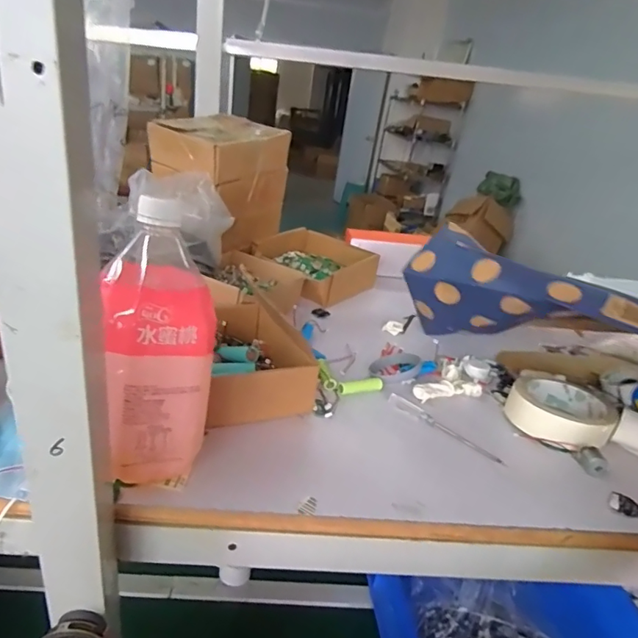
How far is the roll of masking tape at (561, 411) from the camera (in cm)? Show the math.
Edges: (508, 394), (615, 432)
Physical size: about 11.8 cm
Size in pixels = sqrt((615 - 508)^2 + (432 - 394)^2) = 114 px
Focal length: about 490 px
Distance from the camera = focal length * physical size / size in pixels = 490 * 11.8 / 114 = 50.7 cm
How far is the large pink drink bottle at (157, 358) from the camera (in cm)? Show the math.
Edges: (152, 195), (168, 484)
Physical size: about 20.6 cm
Size in pixels = sqrt((168 - 152)^2 + (484 - 195)^2) = 289 px
Distance from the camera = focal length * physical size / size in pixels = 490 * 20.6 / 289 = 34.9 cm
